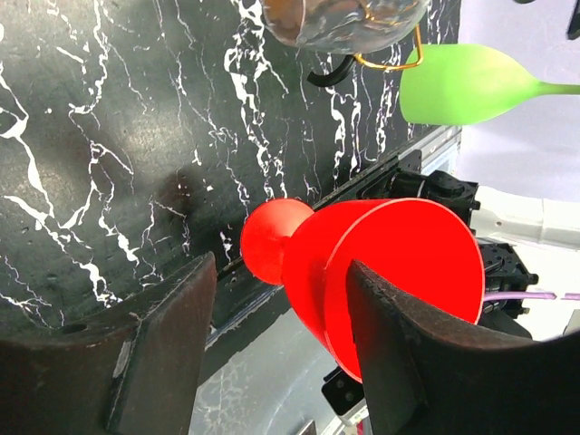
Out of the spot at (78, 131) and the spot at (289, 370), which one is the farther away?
spot at (289, 370)
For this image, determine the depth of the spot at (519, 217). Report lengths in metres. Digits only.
0.474
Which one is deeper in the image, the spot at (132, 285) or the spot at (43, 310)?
spot at (132, 285)
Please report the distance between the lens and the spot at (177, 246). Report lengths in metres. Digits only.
0.349
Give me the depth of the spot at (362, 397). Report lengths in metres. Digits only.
0.348
